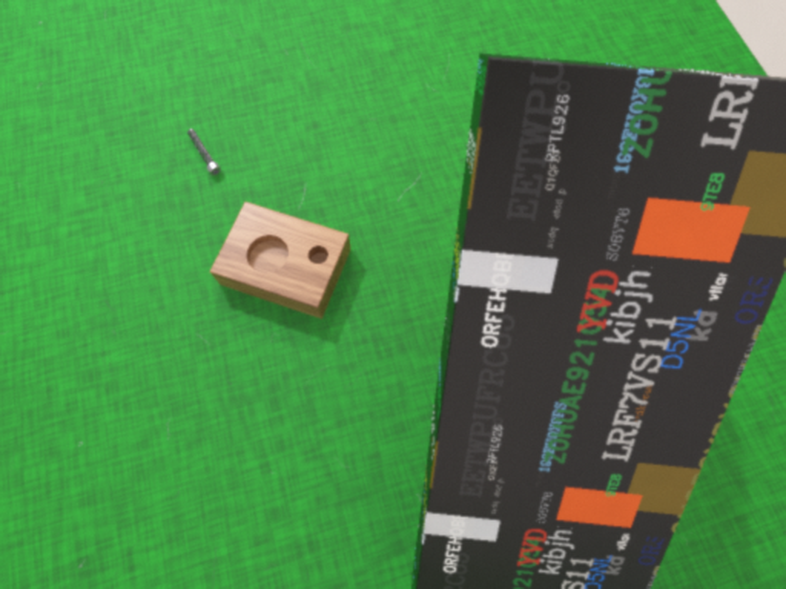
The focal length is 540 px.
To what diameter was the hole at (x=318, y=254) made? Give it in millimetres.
11
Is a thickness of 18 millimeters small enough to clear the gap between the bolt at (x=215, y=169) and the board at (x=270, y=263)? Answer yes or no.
yes
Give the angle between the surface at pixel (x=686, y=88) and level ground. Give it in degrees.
47
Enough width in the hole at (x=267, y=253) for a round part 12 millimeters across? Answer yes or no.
yes
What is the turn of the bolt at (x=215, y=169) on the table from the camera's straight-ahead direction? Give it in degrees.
33
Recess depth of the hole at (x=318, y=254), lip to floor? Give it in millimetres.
10
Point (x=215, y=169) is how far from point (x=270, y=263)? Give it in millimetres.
81
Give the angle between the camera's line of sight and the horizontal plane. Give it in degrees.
69
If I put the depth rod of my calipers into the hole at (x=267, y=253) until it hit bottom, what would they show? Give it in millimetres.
7
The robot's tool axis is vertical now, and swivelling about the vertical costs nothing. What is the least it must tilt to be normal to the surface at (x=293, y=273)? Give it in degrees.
0
